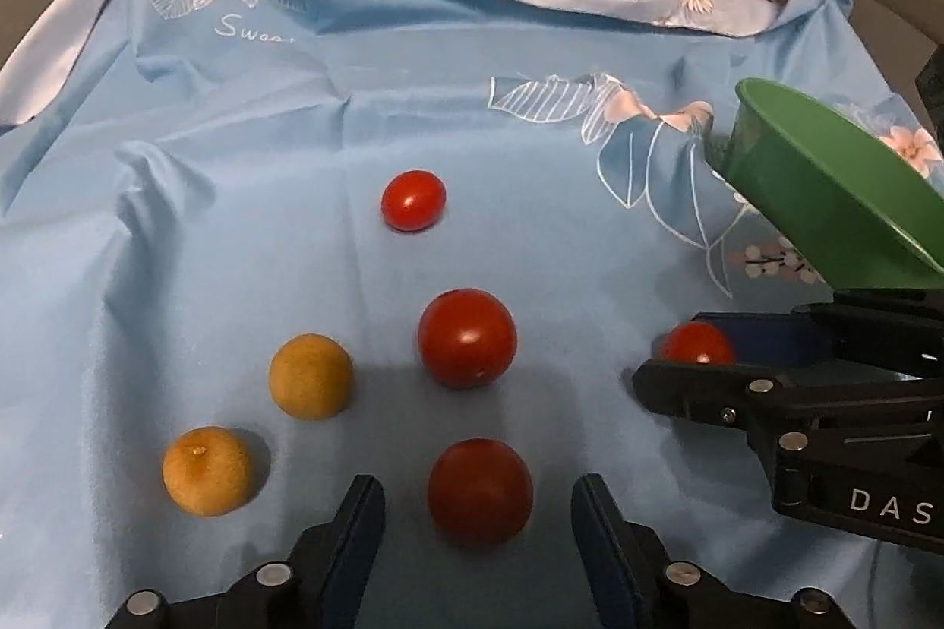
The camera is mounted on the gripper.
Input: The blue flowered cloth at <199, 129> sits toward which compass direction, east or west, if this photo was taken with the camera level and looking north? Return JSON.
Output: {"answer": "west"}
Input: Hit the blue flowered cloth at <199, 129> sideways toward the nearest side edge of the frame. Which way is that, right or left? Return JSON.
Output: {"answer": "left"}
